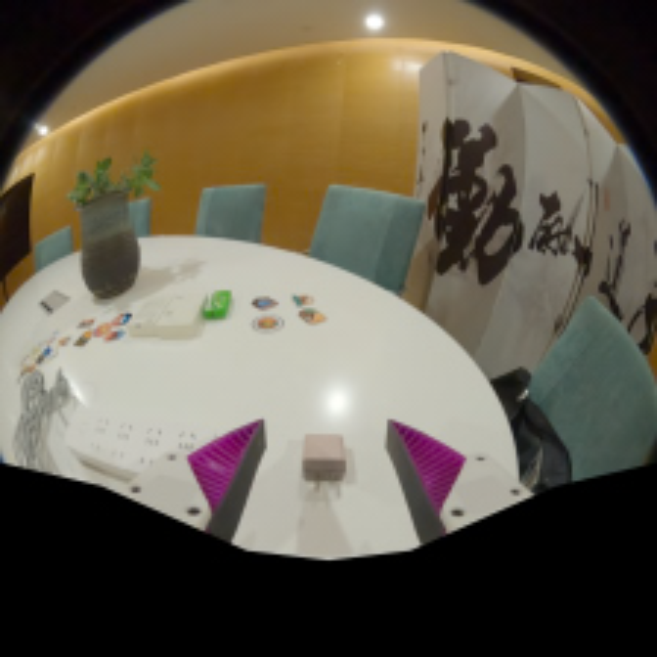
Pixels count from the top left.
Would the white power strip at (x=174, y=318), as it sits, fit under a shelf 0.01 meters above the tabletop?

No.

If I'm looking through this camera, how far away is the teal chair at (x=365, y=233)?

0.996 meters.

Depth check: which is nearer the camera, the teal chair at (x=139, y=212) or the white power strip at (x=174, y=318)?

The white power strip.

